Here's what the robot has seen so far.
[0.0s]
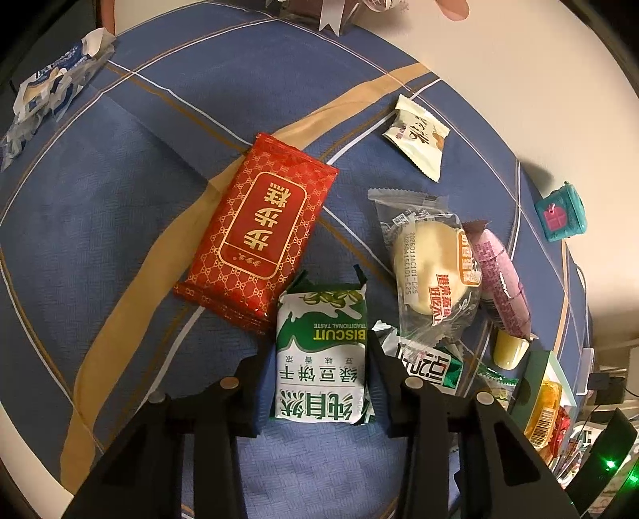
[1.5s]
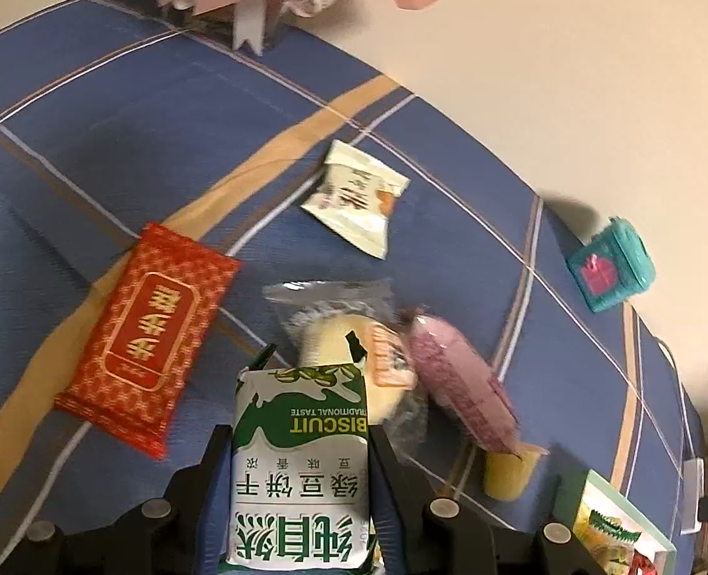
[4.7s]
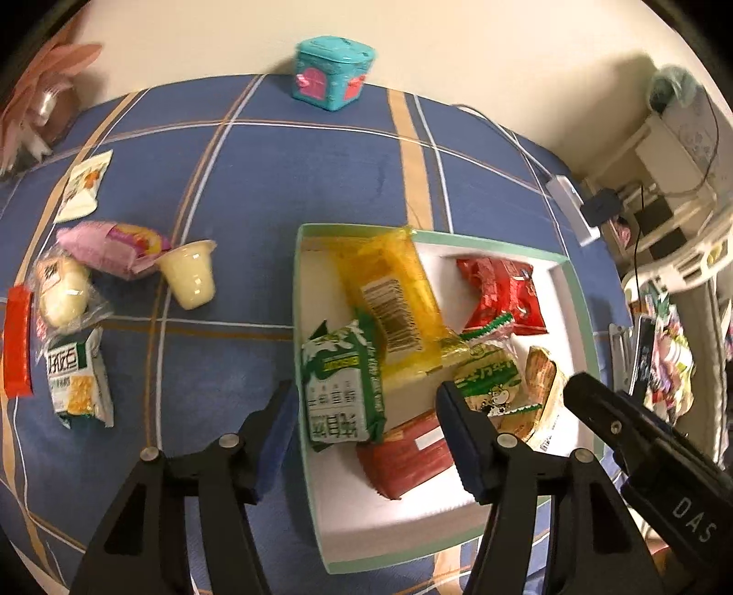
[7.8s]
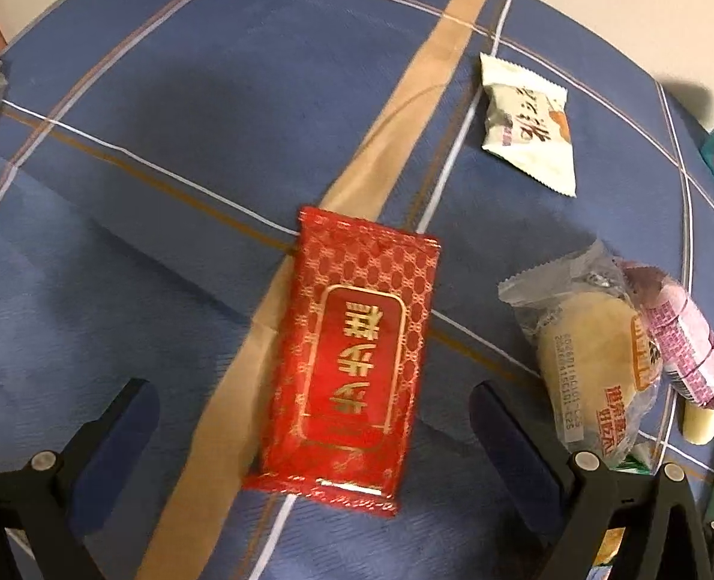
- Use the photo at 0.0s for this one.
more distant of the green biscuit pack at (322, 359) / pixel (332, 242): pixel (332, 242)
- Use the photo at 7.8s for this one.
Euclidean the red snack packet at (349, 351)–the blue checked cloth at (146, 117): 16 cm
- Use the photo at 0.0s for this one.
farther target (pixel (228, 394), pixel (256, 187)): pixel (256, 187)
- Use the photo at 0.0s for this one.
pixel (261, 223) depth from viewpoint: 13 cm
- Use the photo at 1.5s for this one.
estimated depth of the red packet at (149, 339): 17 cm
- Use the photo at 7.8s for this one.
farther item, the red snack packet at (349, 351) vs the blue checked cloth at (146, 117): the blue checked cloth
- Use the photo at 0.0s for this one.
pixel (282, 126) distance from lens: 15 cm
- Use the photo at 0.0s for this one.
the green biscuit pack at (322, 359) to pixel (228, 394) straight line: 4 cm
